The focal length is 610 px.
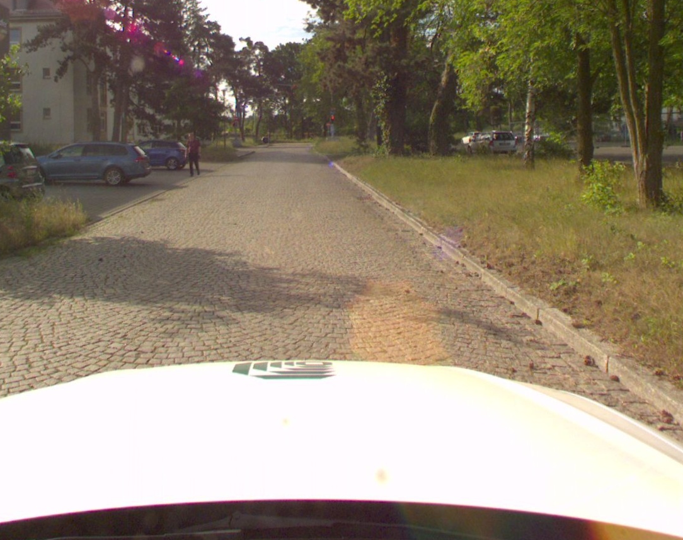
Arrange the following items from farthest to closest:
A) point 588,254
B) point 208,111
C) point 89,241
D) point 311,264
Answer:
point 208,111, point 89,241, point 311,264, point 588,254

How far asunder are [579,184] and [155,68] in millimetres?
45037

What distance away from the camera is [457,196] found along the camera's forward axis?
12255 millimetres

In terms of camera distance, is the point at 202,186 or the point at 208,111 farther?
the point at 208,111

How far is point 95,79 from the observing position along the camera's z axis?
45599 mm

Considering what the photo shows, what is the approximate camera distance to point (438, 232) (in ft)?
31.6

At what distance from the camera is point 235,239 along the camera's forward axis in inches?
361

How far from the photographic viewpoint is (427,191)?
1410 cm

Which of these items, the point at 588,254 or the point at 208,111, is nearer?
the point at 588,254

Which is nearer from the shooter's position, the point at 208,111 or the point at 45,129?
the point at 208,111

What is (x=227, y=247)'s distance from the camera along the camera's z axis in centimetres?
847

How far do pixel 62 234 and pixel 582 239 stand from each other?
789 cm

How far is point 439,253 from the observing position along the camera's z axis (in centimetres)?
858

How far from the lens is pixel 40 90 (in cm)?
4811

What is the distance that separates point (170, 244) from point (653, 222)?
643 centimetres

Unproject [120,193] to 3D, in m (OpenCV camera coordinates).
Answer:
(-6.50, -2.14, 17.25)

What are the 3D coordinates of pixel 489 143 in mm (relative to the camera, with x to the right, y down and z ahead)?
(7932, -6876, 33924)

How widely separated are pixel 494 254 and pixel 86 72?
5317cm

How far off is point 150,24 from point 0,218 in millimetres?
41434

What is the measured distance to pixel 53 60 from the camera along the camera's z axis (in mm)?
47707

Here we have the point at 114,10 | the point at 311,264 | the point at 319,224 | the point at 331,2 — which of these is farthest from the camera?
the point at 114,10

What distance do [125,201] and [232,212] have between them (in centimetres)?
454

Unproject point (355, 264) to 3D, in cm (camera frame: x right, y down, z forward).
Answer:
(13, -9, 747)
